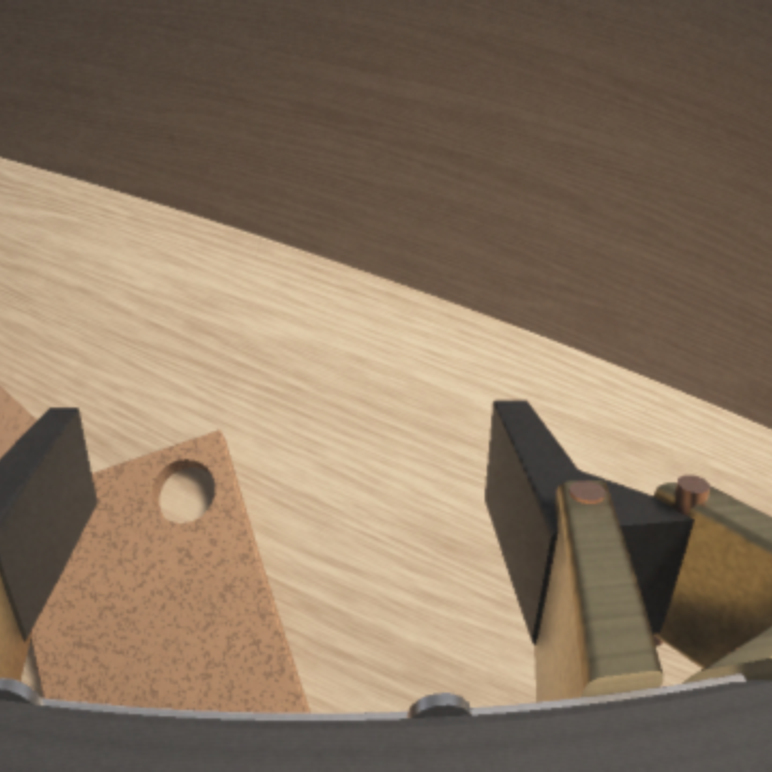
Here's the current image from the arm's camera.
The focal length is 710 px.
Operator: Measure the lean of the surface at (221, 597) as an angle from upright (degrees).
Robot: 90
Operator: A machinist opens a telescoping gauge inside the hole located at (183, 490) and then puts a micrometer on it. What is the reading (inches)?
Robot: 0.9
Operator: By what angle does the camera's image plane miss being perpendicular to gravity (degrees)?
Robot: 26
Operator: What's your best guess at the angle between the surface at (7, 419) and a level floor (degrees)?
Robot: 90
